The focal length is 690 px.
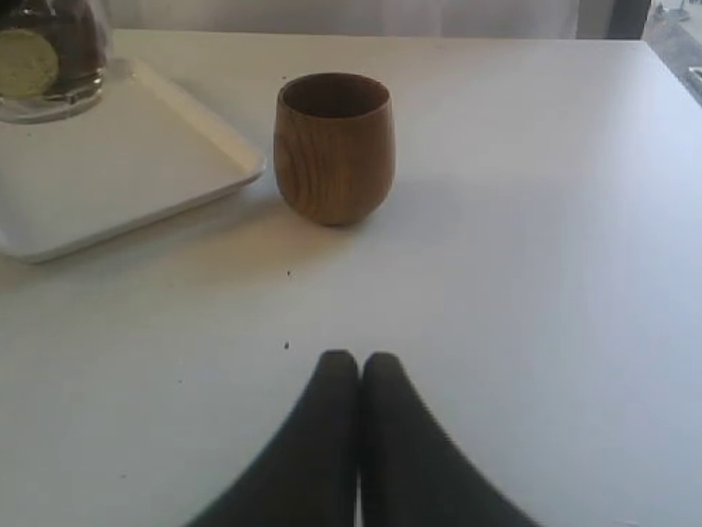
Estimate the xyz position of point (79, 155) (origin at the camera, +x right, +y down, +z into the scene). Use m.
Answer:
(-0.208, -0.083, 0.534)

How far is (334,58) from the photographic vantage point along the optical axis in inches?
28.44

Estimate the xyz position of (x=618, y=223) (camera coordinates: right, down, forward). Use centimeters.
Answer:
(18.4, -2.8, 48.1)

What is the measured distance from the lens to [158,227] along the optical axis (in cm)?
46.7

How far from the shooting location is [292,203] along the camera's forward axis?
1.536ft

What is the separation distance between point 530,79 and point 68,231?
45.5 cm

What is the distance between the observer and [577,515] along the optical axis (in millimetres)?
298

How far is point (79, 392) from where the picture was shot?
1.149 ft

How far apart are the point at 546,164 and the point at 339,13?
370mm

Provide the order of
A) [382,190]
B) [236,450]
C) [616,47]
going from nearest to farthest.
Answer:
[236,450], [382,190], [616,47]

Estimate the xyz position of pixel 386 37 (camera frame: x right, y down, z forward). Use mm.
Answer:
(40, -254, 772)

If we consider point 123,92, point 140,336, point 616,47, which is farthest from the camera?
point 616,47

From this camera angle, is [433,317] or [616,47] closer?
[433,317]

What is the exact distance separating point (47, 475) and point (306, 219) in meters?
0.228

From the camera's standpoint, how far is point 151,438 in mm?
327

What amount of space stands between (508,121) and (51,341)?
0.414 m

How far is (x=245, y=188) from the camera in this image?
0.507m

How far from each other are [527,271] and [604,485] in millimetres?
155

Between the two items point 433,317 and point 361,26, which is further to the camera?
point 361,26

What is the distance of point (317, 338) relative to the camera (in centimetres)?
38.2

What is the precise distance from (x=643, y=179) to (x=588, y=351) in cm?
21.0

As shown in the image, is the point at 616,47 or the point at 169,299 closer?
the point at 169,299

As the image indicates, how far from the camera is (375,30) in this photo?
2.663 feet
